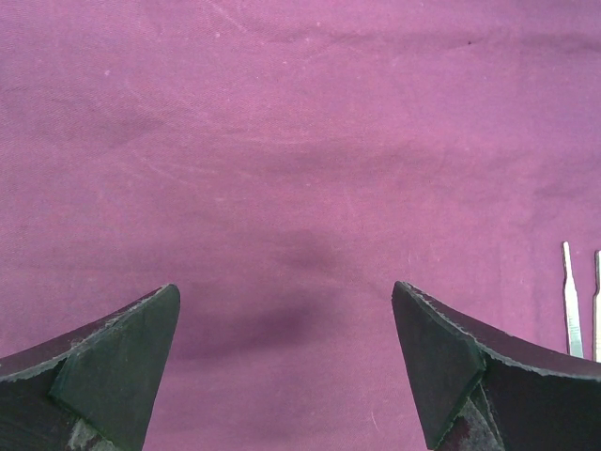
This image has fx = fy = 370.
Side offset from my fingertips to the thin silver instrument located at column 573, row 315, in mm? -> right by 182
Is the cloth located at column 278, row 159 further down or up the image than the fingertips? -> up
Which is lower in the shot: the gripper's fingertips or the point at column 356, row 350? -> the point at column 356, row 350
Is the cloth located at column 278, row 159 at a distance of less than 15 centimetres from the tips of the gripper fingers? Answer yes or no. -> yes
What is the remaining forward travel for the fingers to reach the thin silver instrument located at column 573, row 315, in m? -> 0.033
